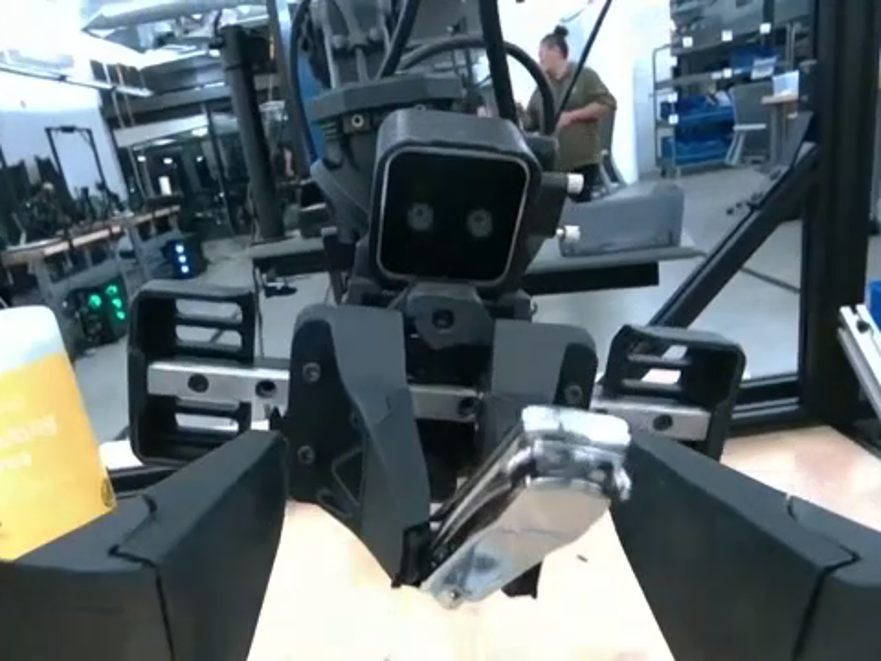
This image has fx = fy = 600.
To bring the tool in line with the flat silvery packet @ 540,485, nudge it right.
